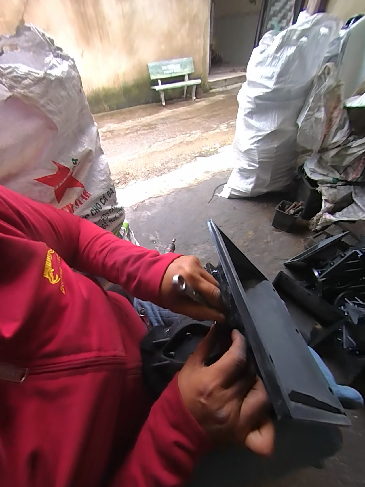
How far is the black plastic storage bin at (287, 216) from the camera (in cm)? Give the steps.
Edges: (294, 201), (286, 232)
Real span ≈ 19.7 cm
Span in pixels = sqrt((294 - 286)^2 + (232 - 201)^2) = 32 px
Focal length ≈ 190 px
Distance = focal length * real span / span in pixels = 190 * 19.7 / 32 = 117.0 cm
